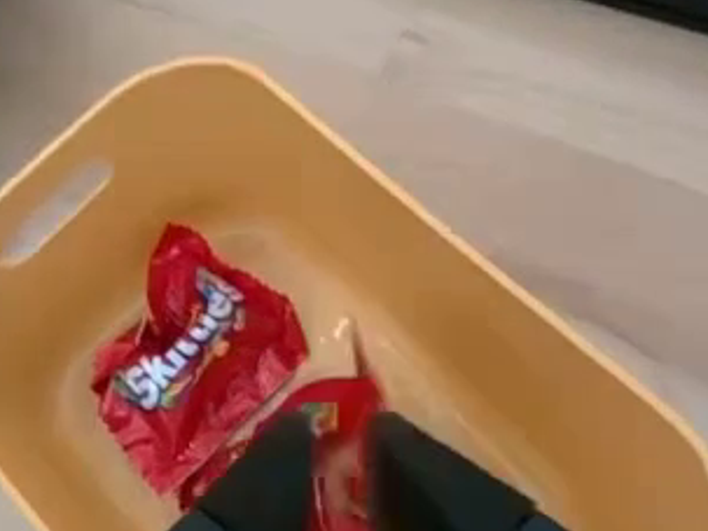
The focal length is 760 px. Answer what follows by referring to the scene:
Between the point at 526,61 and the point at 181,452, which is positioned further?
the point at 526,61

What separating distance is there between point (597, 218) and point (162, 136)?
15.7 centimetres

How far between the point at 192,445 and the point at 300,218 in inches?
3.42

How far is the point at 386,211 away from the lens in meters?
0.22

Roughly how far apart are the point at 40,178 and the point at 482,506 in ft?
0.60

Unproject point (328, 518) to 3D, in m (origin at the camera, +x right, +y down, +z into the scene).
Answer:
(-0.009, 0.079, 0.231)

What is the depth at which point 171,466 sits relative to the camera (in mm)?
247

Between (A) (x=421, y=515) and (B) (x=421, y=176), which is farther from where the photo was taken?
(B) (x=421, y=176)

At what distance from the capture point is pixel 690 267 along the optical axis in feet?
0.91

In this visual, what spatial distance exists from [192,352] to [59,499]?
2.51 inches

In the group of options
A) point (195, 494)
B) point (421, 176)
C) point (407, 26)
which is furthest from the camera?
point (407, 26)

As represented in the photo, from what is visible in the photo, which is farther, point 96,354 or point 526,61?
point 526,61

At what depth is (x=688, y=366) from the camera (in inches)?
10.40

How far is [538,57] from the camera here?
309mm

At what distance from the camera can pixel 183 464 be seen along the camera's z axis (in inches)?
9.74

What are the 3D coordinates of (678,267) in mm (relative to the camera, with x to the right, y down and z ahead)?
(112, 1, 276)

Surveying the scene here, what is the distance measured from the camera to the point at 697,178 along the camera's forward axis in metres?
0.29

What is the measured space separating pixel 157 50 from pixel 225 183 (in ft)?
0.31

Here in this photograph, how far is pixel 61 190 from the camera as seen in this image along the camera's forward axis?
22.7cm

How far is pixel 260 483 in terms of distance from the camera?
0.08 metres

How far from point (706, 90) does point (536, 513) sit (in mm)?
267

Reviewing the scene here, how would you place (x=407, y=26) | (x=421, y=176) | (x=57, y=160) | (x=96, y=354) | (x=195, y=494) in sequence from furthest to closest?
1. (x=407, y=26)
2. (x=421, y=176)
3. (x=96, y=354)
4. (x=195, y=494)
5. (x=57, y=160)

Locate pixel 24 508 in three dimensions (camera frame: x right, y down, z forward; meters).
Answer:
(-0.096, 0.071, 0.206)
